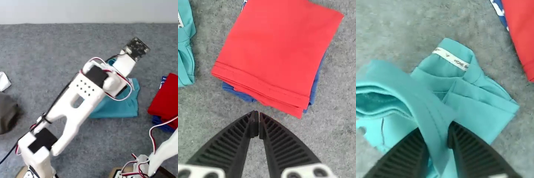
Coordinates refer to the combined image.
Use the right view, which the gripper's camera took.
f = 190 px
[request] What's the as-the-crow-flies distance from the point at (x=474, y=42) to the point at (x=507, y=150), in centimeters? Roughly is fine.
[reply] 14 centimeters
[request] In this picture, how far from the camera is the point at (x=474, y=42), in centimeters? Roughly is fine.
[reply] 23 centimeters
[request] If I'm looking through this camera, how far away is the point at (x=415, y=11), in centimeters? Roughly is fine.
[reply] 24 centimeters
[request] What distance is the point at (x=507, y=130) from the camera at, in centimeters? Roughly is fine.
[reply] 22 centimeters
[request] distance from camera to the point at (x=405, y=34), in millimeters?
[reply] 242 millimeters
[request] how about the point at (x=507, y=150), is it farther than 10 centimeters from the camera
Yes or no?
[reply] yes
